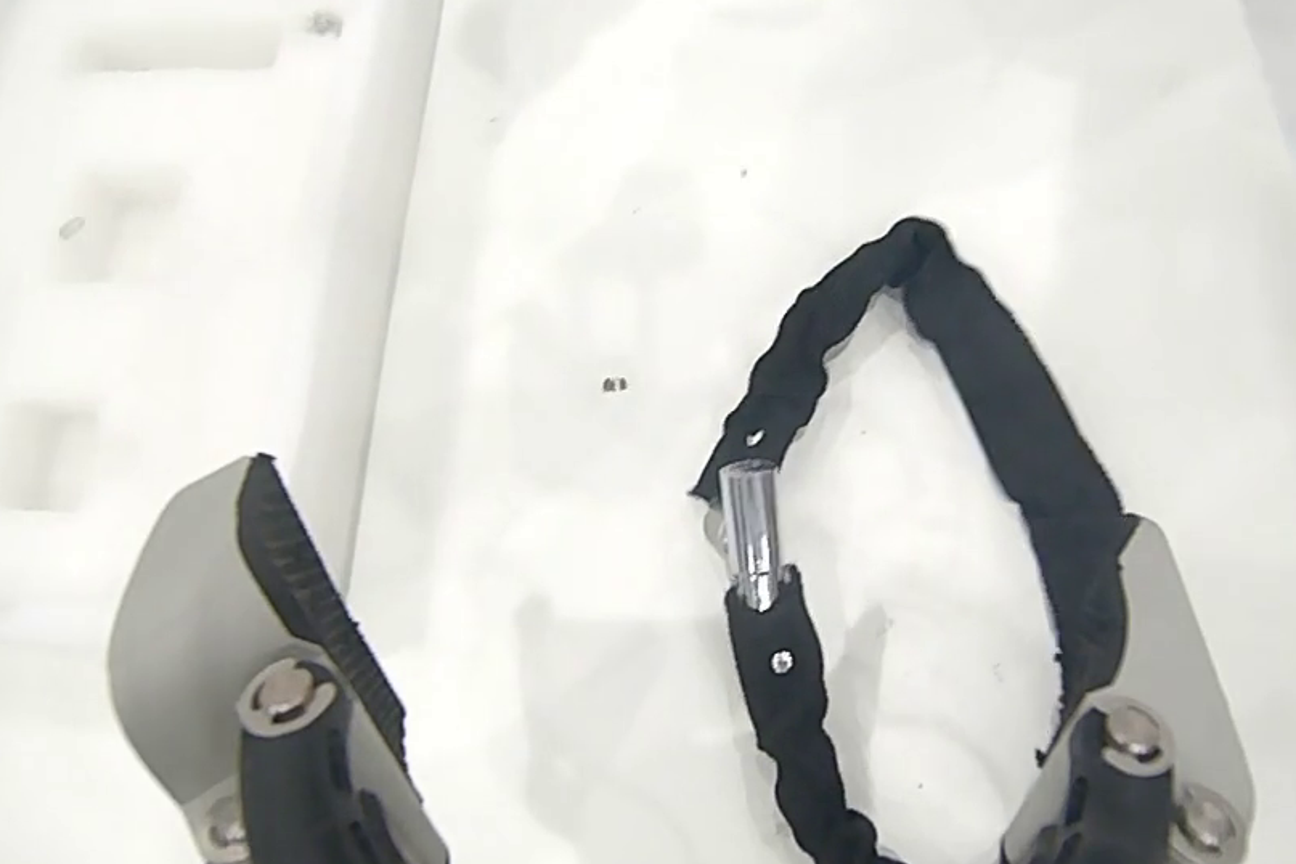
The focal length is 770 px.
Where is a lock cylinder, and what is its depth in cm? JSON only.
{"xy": [755, 527], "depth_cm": 25.2}
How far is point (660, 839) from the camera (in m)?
0.26
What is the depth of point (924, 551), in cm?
28.2
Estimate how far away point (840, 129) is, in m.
0.32
